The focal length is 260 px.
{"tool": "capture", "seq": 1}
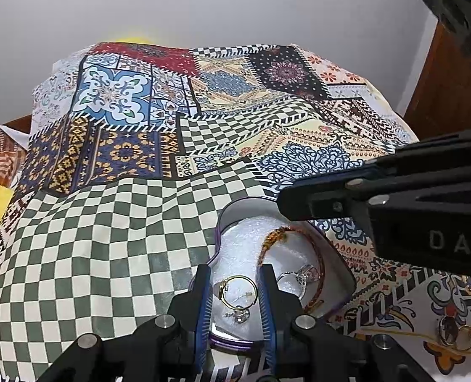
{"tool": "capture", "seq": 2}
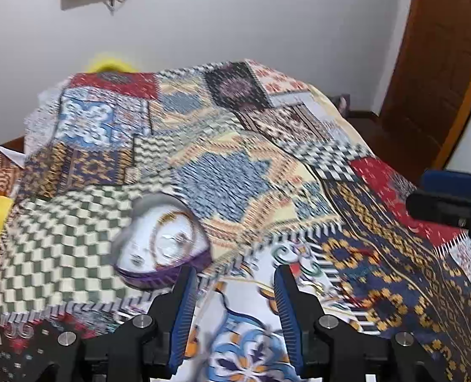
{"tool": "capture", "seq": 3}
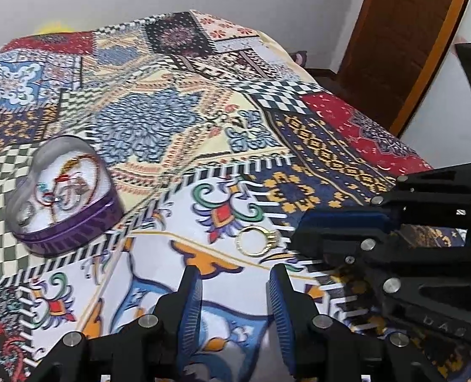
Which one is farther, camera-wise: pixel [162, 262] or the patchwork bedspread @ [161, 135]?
the patchwork bedspread @ [161, 135]

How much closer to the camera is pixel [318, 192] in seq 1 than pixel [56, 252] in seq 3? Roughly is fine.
4 cm

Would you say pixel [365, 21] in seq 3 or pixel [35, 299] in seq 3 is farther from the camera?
pixel [365, 21] in seq 3

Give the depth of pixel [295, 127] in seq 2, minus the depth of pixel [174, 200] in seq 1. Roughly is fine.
36 cm

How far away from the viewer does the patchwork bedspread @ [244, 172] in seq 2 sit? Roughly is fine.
about 34 cm

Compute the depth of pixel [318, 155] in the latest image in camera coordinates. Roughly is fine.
about 24 cm

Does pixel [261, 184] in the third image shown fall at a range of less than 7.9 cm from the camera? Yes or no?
no

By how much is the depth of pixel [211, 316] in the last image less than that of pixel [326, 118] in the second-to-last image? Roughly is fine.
49 cm

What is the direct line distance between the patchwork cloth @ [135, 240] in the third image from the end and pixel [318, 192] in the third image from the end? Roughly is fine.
about 13 cm

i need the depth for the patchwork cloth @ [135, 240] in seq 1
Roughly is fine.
about 18 cm

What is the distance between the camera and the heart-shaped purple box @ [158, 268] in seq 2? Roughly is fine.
about 22 cm

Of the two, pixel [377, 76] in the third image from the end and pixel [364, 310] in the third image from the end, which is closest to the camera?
pixel [364, 310] in the third image from the end

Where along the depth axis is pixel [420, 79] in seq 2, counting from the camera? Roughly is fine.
about 143 cm

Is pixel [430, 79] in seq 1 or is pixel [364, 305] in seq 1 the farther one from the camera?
pixel [430, 79] in seq 1

